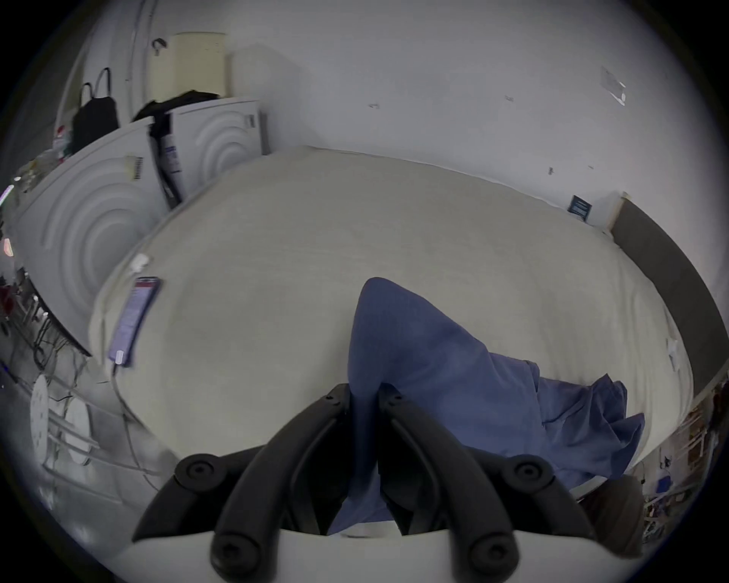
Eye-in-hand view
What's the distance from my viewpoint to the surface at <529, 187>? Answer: Approximately 0.864 metres.
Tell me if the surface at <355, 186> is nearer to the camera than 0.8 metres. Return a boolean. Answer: true
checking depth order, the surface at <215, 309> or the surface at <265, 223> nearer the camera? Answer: Should be the surface at <215, 309>.
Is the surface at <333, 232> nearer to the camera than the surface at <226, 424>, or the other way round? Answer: The surface at <226, 424> is nearer the lens.
